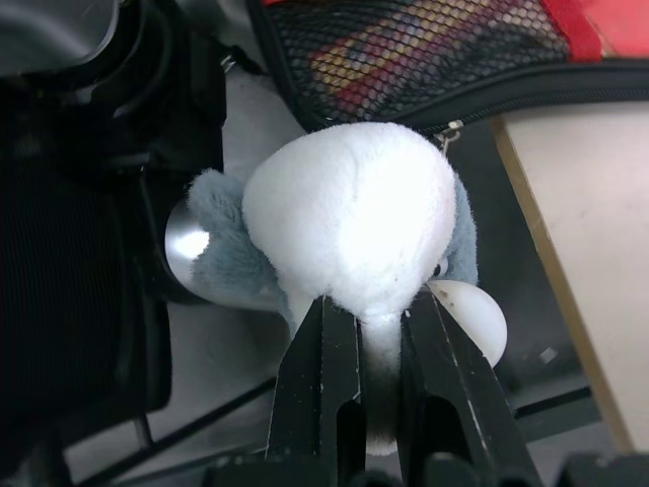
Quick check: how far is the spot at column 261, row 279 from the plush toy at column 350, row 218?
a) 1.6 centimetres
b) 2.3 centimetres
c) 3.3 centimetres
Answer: c) 3.3 centimetres
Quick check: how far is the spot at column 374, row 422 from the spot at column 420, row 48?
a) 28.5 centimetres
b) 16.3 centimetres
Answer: b) 16.3 centimetres
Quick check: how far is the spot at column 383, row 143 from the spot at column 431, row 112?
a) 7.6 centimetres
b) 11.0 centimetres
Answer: b) 11.0 centimetres
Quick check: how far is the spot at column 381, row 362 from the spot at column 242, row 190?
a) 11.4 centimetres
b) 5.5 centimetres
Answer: b) 5.5 centimetres
